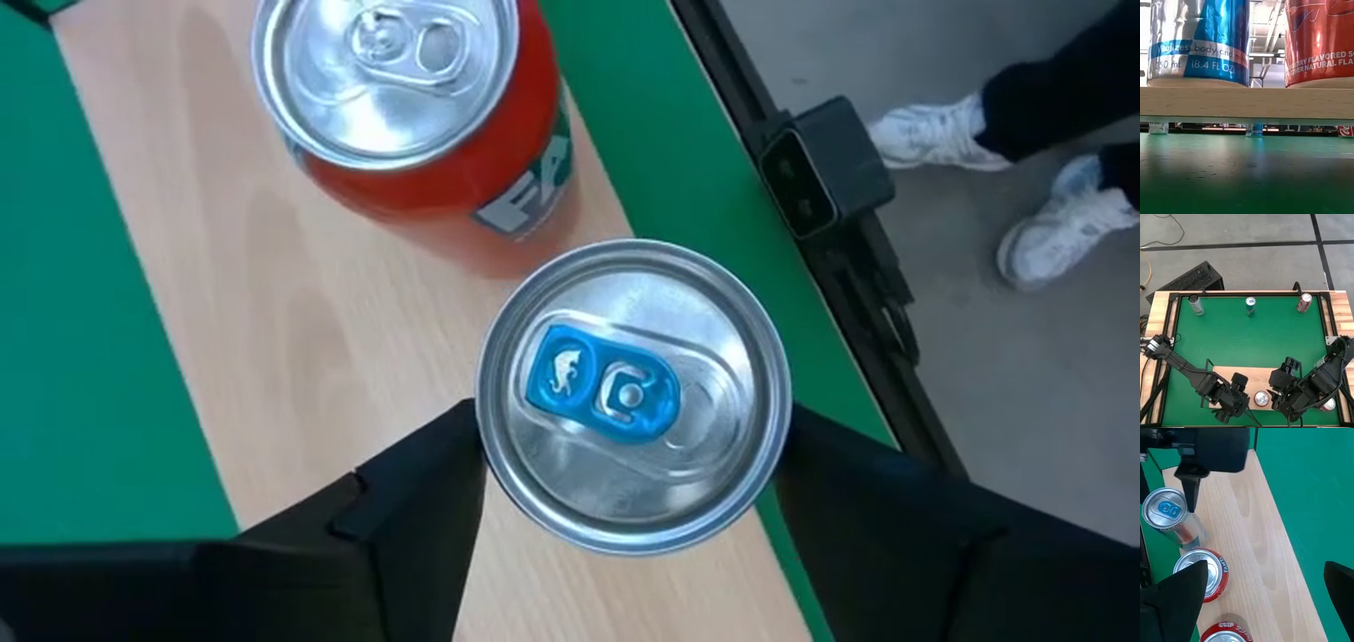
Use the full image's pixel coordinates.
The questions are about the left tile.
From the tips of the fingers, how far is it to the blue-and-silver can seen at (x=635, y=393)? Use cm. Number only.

1.4

